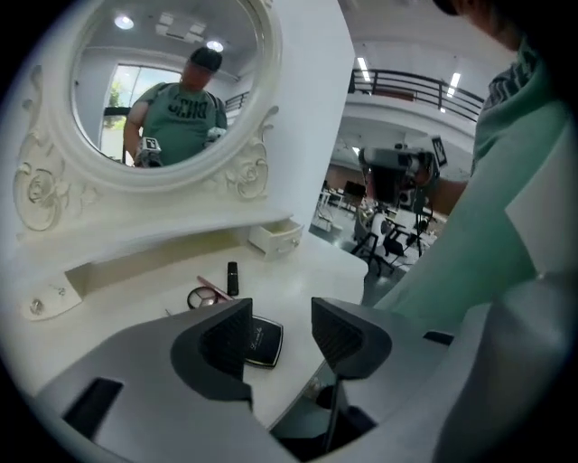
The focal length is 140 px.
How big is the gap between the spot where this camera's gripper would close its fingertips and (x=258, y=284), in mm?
173

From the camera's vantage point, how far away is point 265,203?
19.70 inches

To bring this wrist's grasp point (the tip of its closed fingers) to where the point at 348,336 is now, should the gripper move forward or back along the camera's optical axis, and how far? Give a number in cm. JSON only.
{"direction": "back", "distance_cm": 5.2}

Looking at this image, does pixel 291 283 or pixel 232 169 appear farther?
pixel 232 169

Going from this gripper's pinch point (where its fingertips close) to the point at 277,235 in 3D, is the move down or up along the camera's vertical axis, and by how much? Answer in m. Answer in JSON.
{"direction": "up", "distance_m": 0.045}

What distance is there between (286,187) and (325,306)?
580 mm

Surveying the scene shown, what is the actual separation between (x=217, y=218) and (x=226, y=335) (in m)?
0.259

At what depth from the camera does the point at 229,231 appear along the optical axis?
0.392m

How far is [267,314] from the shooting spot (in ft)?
0.675

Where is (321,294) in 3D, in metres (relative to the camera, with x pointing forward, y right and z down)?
(0.270, 0.071, 0.132)

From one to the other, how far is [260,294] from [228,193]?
0.283m

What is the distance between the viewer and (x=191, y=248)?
0.298m

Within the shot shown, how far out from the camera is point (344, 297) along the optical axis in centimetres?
27.0

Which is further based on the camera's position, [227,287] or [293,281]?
[293,281]

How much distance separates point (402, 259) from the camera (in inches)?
83.61

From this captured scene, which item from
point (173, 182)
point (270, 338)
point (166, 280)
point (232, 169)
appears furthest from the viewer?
point (232, 169)

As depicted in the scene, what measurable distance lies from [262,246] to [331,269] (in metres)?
0.198

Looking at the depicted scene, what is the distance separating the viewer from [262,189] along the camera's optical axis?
1.494ft

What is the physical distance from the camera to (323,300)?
0.091 metres

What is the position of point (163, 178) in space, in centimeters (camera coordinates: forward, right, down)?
(21.6, -25.7, -11.1)

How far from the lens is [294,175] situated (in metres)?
0.615

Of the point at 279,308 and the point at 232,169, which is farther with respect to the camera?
the point at 232,169

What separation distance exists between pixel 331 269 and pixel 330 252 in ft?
0.293

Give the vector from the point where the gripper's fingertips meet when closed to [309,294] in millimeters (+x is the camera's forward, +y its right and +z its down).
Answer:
(155, 37, 75)

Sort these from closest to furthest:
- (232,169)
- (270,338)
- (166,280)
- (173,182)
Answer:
1. (270,338)
2. (166,280)
3. (173,182)
4. (232,169)

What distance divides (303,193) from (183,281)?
682 mm

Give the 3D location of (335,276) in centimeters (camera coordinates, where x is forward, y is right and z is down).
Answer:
(33.6, 12.5, 11.6)
